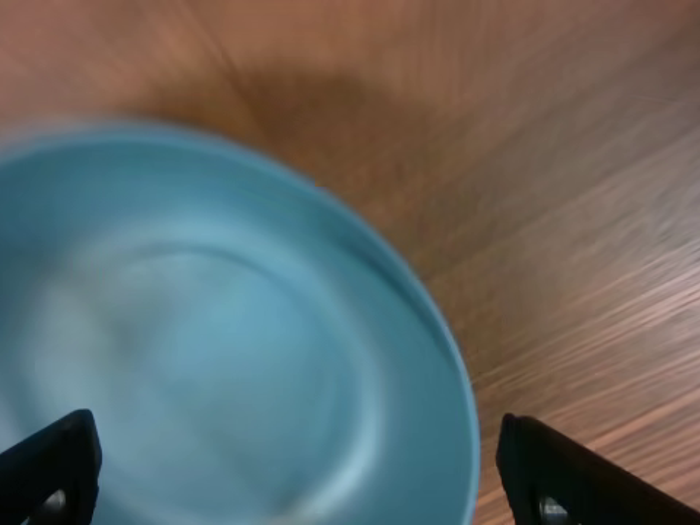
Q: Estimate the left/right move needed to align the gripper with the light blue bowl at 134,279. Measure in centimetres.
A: Approximately 6.6 centimetres left.
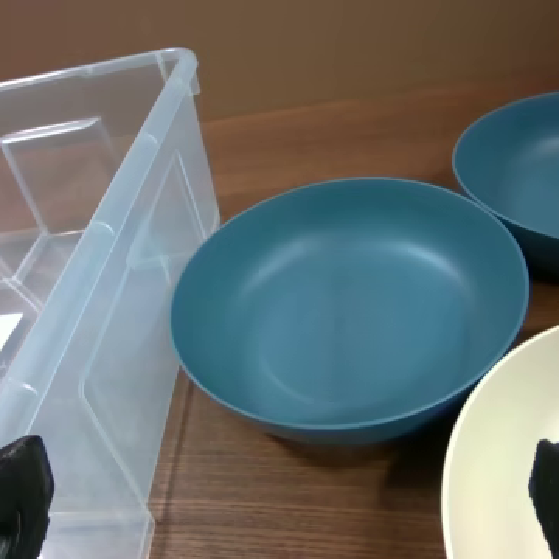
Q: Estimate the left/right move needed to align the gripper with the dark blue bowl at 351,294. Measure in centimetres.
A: Approximately 3.0 centimetres right.
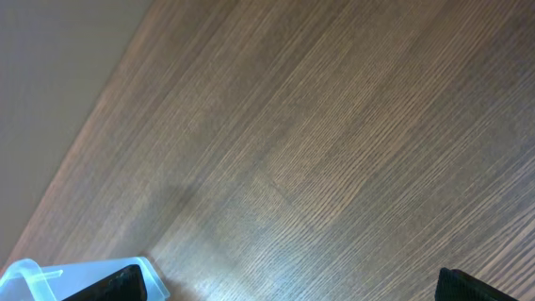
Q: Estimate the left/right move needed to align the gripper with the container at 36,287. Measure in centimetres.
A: Approximately 23.7 centimetres left.
